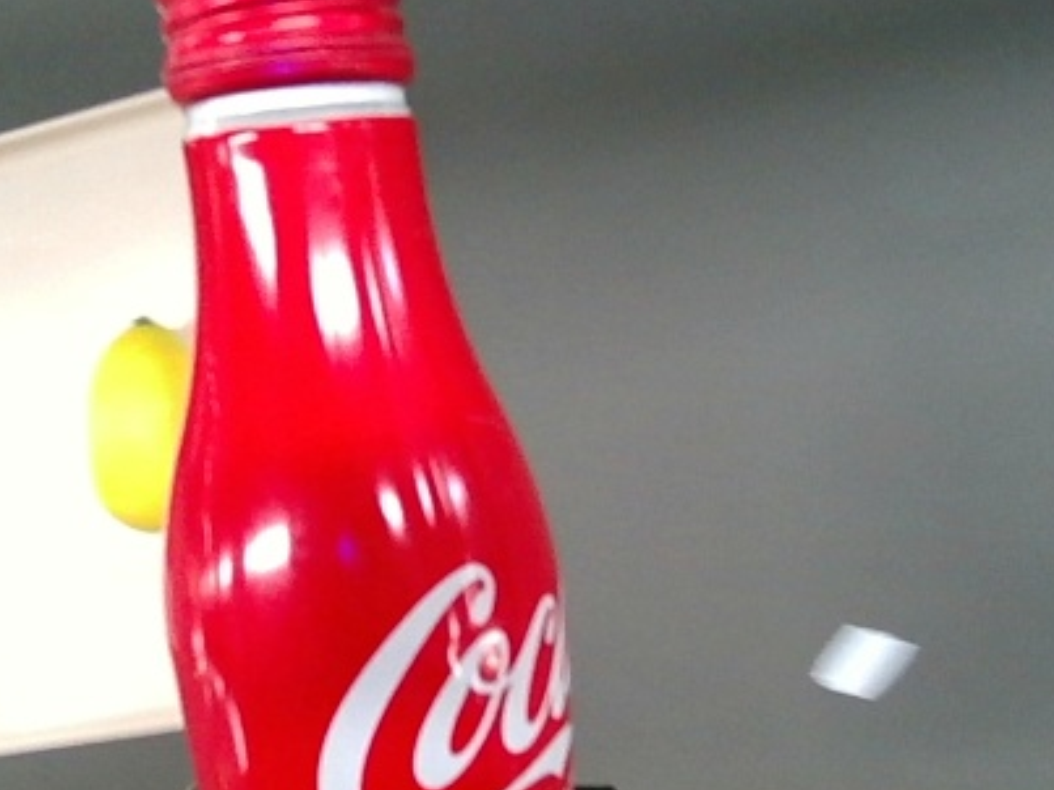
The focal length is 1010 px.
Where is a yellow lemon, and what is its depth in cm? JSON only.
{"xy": [139, 393], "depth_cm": 37.4}
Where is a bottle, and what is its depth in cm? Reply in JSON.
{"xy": [359, 553], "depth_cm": 11.3}
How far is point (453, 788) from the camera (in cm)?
12.1
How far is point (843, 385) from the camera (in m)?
0.383
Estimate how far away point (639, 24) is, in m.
0.371
